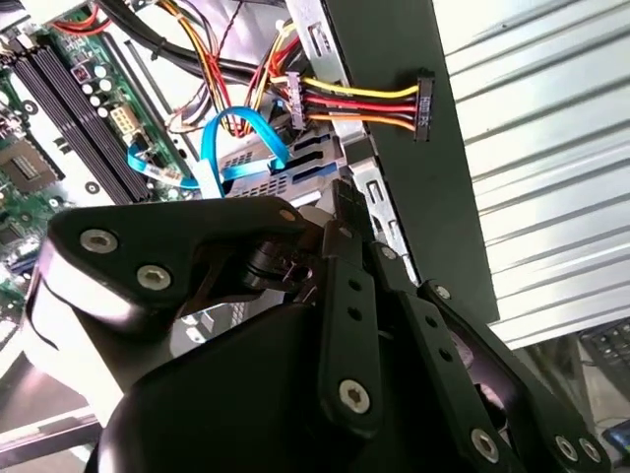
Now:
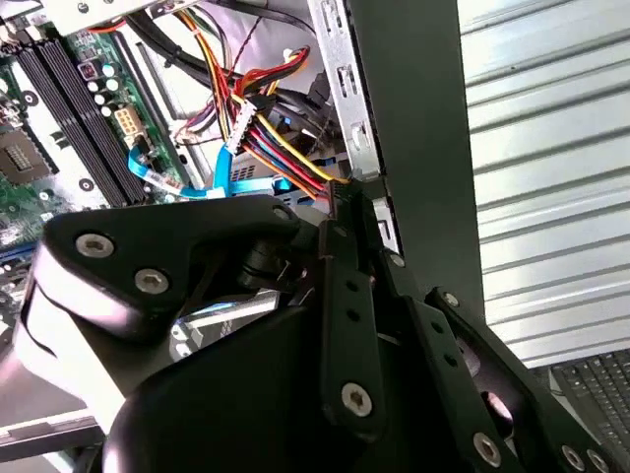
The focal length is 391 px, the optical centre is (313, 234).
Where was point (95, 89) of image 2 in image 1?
[90, 91]
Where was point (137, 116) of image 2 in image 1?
[133, 114]
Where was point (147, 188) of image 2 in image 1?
[150, 185]
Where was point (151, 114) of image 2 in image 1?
[146, 111]
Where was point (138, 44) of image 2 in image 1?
[126, 43]
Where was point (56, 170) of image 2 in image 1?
[62, 176]
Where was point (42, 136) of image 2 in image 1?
[46, 143]
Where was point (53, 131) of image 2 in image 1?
[55, 137]
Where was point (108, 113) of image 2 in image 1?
[105, 114]
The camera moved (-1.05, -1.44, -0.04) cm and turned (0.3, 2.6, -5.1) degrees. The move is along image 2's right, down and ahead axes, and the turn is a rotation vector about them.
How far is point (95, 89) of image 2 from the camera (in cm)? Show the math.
In image 1: (90, 91)
Lens distortion: small
Without the rotation = (90, 91) rotated by (-0.3, -2.6, 5.1) degrees = (80, 69)
Disparity in y = 69 - 89 = -20 px
Pixels from centre = 69 - 234 = -165 px
Depth = (focal length · move down - pixels from centre · move ahead) / disparity = (391 · (-1.44) - (-165) · (-0.04)) / (-20) = (-563.04 - 6.6) / (-20) = -569.64 / (-20) = 28.5 cm
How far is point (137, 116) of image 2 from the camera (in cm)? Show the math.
In image 1: (133, 114)
Lens distortion: small
Without the rotation = (133, 114) rotated by (-0.3, -2.6, 5.1) degrees = (123, 97)
Disparity in y = 97 - 116 = -19 px
Pixels from centre = 97 - 234 = -137 px
Depth = (focal length · move down - pixels from centre · move ahead) / disparity = (391 · (-1.44) - (-137) · (-0.04)) / (-19) = (-563.04 - 5.48) / (-19) = -568.52 / (-19) = 29.9 cm
